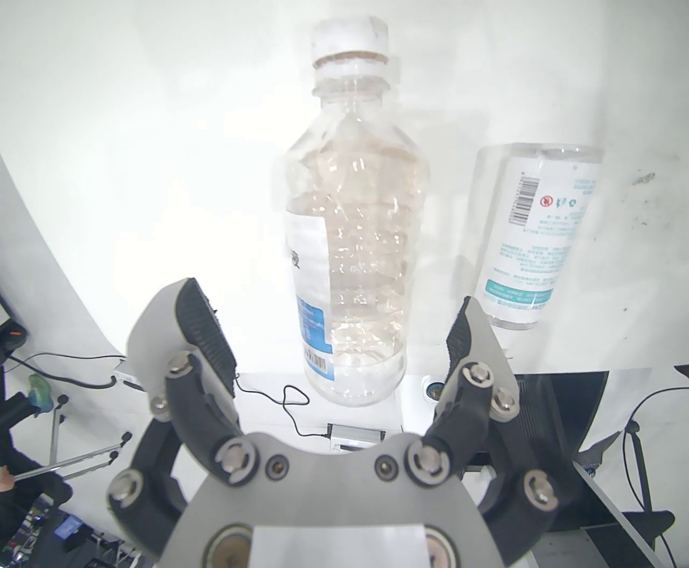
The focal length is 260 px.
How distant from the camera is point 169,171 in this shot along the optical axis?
0.530 feet

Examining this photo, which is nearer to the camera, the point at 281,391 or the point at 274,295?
the point at 274,295

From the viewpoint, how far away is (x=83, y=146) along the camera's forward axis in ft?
0.519

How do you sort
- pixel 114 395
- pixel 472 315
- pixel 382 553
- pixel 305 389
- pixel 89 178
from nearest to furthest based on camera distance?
1. pixel 382 553
2. pixel 472 315
3. pixel 89 178
4. pixel 305 389
5. pixel 114 395

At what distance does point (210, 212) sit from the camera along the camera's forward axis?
0.172 m

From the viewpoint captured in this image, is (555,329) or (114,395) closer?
(555,329)

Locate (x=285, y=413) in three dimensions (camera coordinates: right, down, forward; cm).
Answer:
(-25.1, 63.6, 128.2)

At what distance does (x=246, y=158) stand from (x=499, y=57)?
5.53 inches

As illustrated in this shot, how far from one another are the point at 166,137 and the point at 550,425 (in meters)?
0.867

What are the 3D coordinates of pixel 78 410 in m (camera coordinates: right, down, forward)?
(-1.758, 0.841, 1.623)

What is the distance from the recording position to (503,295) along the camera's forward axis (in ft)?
0.446

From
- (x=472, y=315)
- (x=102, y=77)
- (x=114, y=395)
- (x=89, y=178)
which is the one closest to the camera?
(x=472, y=315)

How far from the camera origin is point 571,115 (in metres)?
0.120

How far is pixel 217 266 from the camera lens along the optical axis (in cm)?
19.3

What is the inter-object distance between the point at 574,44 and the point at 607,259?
0.123 m

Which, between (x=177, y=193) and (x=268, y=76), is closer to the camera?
(x=268, y=76)

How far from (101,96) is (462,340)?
9.50 inches

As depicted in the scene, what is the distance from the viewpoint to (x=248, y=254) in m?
0.184

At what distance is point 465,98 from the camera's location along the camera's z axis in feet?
0.407

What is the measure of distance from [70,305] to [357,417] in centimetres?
153.9

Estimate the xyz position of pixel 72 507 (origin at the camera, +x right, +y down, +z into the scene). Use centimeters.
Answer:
(-336.4, 282.3, 284.6)

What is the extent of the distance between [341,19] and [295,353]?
0.719 ft

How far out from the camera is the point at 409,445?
0.062 m
